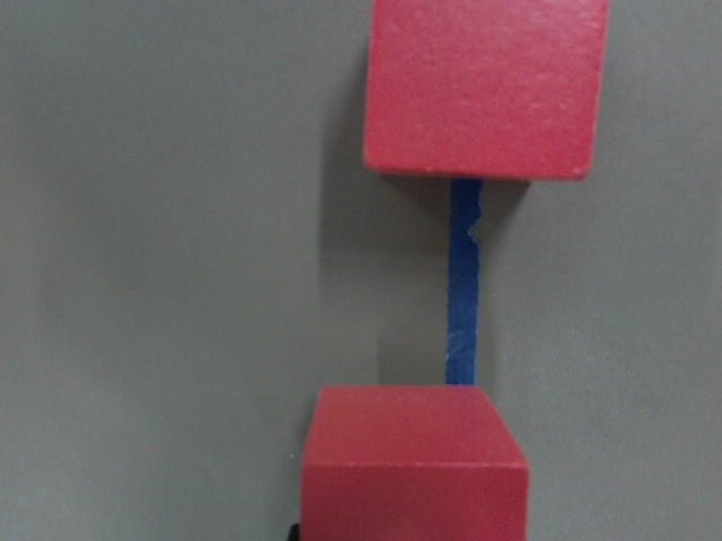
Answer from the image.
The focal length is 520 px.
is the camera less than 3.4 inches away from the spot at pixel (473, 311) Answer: Nope
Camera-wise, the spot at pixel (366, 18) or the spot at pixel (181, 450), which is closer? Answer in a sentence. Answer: Between the spot at pixel (366, 18) and the spot at pixel (181, 450), the lens is nearest to the spot at pixel (366, 18).
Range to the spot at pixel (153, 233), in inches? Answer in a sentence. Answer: The camera sees the spot at pixel (153, 233) at a depth of 7.1 inches.
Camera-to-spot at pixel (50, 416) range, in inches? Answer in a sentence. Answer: The spot at pixel (50, 416) is at a depth of 7.6 inches.
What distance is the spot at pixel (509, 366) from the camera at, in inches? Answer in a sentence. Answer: Along the camera's viewing axis, the spot at pixel (509, 366) is 6.9 inches out.
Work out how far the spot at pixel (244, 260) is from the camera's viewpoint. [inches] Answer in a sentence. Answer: In this image, the depth of the spot at pixel (244, 260) is roughly 7.0 inches.
